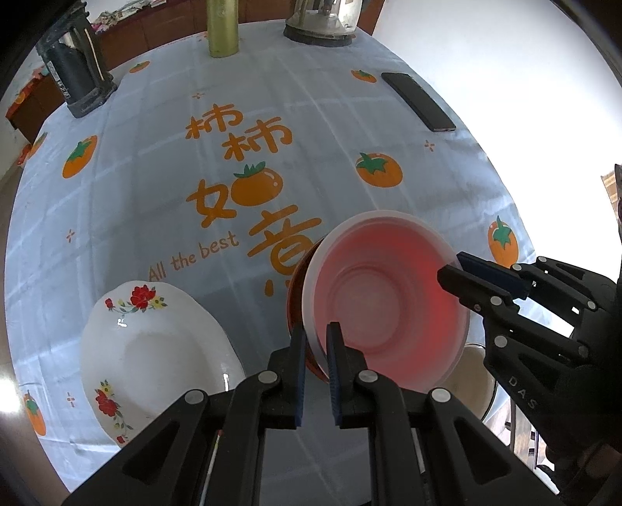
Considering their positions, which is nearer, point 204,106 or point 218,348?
point 218,348

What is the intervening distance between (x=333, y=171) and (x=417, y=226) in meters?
0.149

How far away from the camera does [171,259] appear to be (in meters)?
0.210

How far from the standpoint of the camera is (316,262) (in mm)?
122

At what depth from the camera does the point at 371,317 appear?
174mm

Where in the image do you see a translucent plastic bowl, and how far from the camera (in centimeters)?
(385, 303), 17.7 centimeters

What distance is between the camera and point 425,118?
12.10 inches

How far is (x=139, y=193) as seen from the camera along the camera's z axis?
0.718 ft

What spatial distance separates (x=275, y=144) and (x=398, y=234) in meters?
0.191

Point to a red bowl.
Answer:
[297, 280]

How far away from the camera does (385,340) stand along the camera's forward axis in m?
0.172

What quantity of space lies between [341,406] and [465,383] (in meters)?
0.242

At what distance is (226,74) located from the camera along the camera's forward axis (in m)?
0.283

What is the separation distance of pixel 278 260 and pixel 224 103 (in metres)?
0.249

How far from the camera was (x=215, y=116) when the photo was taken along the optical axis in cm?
25.6

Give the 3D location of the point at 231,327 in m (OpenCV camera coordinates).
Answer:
(-0.075, 0.054, 0.204)

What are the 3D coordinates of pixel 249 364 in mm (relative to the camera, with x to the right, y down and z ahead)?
(-58, 87, 199)

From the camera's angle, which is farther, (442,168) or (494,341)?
(442,168)

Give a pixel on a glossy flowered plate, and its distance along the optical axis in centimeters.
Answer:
[155, 350], 17.3 centimeters

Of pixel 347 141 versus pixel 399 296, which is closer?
pixel 399 296
